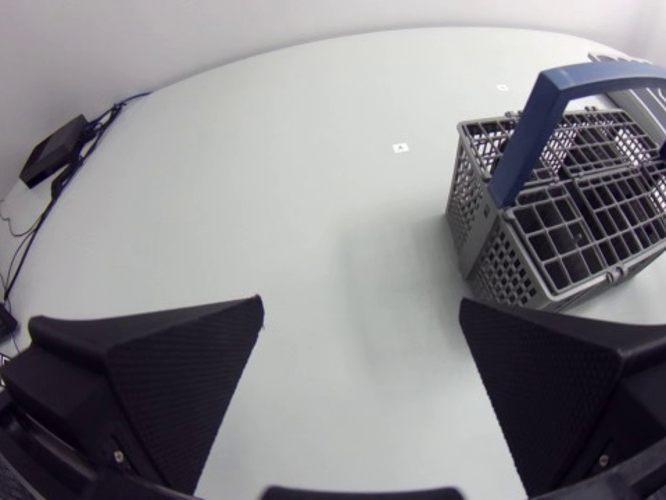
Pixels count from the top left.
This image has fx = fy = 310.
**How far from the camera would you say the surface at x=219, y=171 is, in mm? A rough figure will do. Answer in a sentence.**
The surface at x=219, y=171 sits 397 millimetres from the camera.

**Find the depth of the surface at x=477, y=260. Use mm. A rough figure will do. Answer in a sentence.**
In camera coordinates, the surface at x=477, y=260 has a depth of 228 millimetres.

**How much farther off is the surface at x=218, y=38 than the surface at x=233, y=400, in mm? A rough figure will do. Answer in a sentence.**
Relative to the surface at x=233, y=400, the surface at x=218, y=38 is further back by 262 millimetres.

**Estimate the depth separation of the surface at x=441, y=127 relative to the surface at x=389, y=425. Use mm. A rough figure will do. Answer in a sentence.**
The depth of the surface at x=441, y=127 exceeds that of the surface at x=389, y=425 by 146 millimetres.

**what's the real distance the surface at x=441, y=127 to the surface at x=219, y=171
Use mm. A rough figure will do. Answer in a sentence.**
A straight line from the surface at x=441, y=127 to the surface at x=219, y=171 would be 303 millimetres long.

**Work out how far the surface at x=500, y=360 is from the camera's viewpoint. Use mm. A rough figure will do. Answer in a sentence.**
The surface at x=500, y=360 sits 77 millimetres from the camera.

